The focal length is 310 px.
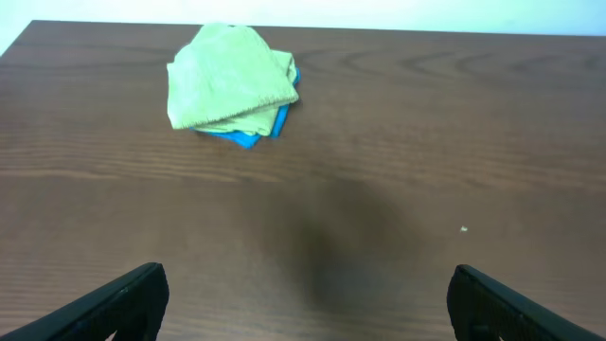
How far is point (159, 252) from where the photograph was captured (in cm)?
35.9

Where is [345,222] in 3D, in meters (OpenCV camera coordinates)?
(0.050, 0.063, 0.381)

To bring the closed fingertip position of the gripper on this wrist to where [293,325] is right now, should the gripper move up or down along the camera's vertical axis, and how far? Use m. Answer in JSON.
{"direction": "down", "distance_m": 0.127}

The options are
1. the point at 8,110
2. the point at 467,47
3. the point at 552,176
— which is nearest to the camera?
the point at 552,176

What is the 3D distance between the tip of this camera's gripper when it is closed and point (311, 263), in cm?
26.9

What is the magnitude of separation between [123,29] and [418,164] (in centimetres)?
59.8

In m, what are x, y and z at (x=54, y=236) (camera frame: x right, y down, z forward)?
(-0.304, 0.079, 0.369)

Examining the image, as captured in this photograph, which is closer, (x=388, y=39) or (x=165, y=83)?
(x=165, y=83)

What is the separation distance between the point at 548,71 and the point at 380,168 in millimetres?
381

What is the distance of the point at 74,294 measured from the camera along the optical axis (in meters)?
0.334

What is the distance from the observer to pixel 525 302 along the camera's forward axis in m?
0.069

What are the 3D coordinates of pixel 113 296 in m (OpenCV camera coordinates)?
(-0.045, 0.029, 0.071)

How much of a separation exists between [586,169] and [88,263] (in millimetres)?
656

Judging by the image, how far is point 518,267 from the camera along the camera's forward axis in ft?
1.157

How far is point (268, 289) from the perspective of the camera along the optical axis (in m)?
0.339

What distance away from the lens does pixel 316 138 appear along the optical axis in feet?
1.475

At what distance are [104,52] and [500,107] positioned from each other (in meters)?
0.688

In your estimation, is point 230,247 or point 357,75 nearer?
point 230,247

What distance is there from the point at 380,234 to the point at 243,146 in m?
0.221

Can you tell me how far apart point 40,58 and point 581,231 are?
0.879 meters

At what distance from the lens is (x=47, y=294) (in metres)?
0.334

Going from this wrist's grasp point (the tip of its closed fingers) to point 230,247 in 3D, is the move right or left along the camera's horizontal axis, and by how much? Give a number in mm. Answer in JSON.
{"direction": "left", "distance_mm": 87}

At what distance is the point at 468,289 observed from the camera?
3.32 inches

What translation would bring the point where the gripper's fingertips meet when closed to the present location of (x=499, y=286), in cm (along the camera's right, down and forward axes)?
(5.0, -0.4, -1.8)

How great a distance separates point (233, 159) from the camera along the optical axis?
0.430 meters

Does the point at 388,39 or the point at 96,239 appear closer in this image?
the point at 96,239

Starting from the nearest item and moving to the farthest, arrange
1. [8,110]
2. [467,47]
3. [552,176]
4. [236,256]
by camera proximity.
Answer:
1. [236,256]
2. [552,176]
3. [8,110]
4. [467,47]
